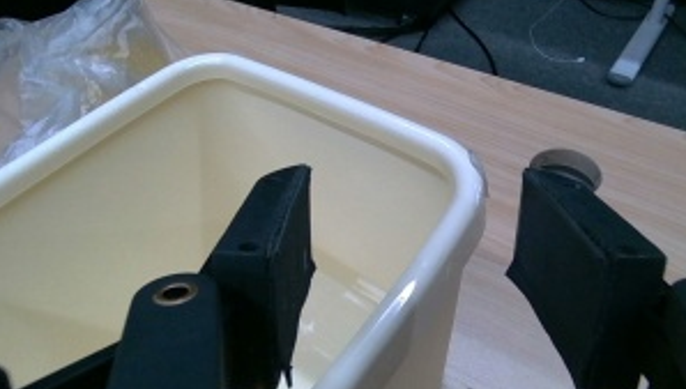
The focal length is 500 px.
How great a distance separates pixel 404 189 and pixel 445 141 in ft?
0.108

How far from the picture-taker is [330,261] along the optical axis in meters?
0.292

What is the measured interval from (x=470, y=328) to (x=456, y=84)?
9.13 inches

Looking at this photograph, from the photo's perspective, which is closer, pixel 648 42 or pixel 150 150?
pixel 150 150

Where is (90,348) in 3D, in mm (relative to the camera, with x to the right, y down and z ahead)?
(-121, 74, 251)

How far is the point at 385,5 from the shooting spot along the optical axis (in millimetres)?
1657

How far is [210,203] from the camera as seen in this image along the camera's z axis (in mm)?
274

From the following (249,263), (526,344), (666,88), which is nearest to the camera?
(249,263)

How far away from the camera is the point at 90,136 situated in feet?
0.683

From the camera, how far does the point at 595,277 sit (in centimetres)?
7.0

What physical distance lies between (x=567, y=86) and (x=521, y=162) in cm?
120.8

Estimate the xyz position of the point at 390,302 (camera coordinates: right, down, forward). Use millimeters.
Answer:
(12, 28, 131)

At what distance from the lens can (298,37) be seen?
1.689 feet

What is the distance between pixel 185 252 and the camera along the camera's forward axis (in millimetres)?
278

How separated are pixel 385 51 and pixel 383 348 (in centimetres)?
39.8

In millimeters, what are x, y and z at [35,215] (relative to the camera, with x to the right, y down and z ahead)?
(-122, 8, 205)

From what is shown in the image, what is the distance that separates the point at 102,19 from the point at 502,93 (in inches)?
12.01

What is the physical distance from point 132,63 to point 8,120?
91 millimetres

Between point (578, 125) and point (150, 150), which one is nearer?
point (150, 150)

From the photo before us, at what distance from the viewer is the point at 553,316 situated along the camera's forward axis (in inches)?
3.28

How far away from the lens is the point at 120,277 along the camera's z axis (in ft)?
0.823

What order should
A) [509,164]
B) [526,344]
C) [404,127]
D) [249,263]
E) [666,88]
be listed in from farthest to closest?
[666,88] > [509,164] > [526,344] > [404,127] > [249,263]

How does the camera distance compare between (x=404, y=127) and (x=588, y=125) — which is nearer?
(x=404, y=127)
